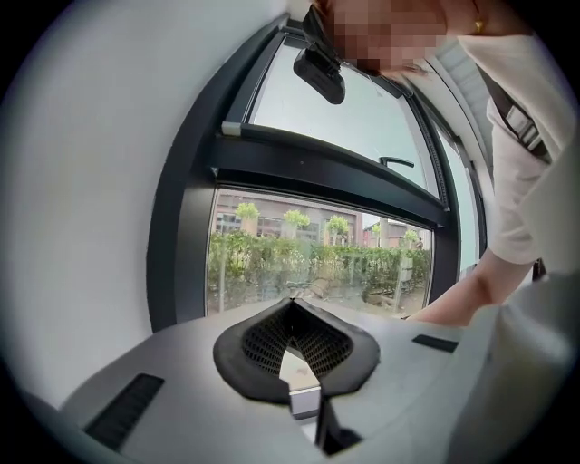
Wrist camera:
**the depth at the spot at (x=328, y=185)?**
9.7 inches

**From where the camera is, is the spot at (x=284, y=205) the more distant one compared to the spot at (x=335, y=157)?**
yes

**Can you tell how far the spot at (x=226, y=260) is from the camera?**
11.2 inches

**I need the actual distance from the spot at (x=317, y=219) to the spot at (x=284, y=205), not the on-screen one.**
3.8 inches

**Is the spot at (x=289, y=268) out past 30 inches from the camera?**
no

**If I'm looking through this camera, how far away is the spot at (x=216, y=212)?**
10.8 inches

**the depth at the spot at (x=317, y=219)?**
13.9 inches

